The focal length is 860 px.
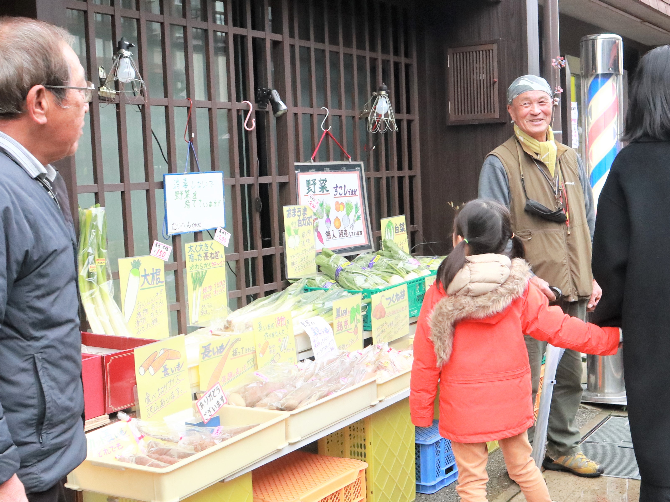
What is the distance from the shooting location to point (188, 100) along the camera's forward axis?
16.6 feet

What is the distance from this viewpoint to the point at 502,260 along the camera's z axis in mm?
3625

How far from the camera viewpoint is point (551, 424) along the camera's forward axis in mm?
5136

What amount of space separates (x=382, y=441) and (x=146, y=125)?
214 cm

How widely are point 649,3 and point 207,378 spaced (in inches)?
323

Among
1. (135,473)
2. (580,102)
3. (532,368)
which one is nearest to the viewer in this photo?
(135,473)

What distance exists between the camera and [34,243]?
7.14 feet

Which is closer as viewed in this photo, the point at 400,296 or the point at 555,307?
the point at 555,307

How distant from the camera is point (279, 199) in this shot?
5.69m

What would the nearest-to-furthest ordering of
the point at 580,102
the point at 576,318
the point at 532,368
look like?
the point at 576,318, the point at 532,368, the point at 580,102

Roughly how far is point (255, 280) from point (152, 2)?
177 centimetres

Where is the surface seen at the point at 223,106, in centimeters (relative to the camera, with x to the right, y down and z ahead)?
(-66, -87, 530)

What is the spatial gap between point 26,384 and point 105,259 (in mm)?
2198

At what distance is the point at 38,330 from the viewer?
7.20 ft

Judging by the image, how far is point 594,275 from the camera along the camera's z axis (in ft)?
12.1

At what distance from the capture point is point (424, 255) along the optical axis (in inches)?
278

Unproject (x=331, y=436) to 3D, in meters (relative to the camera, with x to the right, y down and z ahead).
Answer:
(-0.02, 0.98, 4.54)

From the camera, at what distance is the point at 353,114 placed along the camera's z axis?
637cm

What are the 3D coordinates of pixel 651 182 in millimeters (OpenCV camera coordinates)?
(1301, -284, 3449)

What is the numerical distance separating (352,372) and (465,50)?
3419 millimetres

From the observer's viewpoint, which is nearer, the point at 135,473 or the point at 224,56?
the point at 135,473

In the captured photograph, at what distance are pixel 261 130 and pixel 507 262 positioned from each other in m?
2.46

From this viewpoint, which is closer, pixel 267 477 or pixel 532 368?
pixel 267 477
